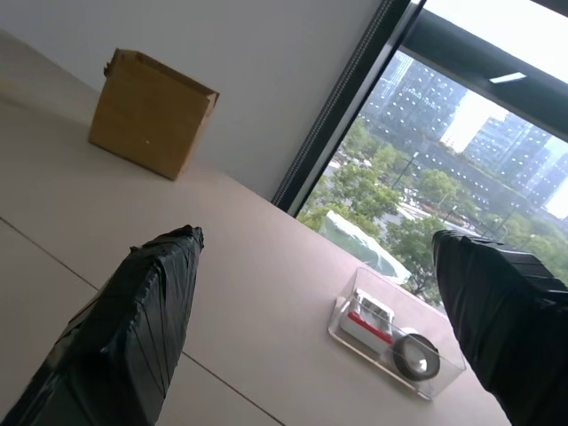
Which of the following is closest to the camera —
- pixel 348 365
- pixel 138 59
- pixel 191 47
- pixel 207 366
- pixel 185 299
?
pixel 185 299

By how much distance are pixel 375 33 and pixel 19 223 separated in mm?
843

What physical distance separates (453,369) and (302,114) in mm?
638

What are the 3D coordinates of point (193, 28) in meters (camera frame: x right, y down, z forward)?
(-0.201, -0.425, 0.804)

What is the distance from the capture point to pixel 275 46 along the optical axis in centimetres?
81.2

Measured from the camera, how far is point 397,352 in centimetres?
38.0

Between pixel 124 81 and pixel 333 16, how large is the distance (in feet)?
1.762

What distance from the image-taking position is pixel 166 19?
0.800 metres

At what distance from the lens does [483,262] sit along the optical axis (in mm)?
77

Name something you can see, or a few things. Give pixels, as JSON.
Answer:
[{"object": "brown cardboard box", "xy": [150, 113]}, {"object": "clear plastic tray", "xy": [397, 335]}]

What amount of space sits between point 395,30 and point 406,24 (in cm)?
5.1

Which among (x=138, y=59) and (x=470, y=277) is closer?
(x=470, y=277)

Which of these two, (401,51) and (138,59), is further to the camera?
(401,51)

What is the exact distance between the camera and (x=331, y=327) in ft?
1.329

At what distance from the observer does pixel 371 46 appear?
2.853 feet

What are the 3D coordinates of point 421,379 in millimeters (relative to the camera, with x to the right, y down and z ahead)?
(152, 180, 373)

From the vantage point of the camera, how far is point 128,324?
5.8cm

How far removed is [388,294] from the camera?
0.494 meters
